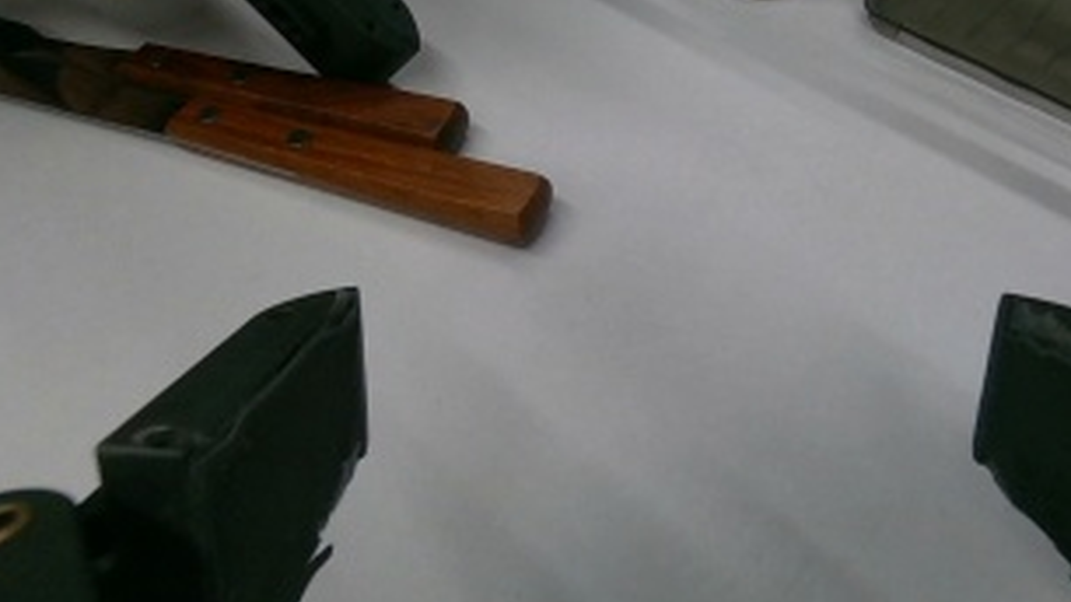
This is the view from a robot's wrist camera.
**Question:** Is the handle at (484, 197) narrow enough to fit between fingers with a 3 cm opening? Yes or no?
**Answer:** yes

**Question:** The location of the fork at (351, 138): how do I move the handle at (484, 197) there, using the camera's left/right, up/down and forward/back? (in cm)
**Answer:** left by 3.3 cm; up by 1.5 cm; forward by 1.5 cm

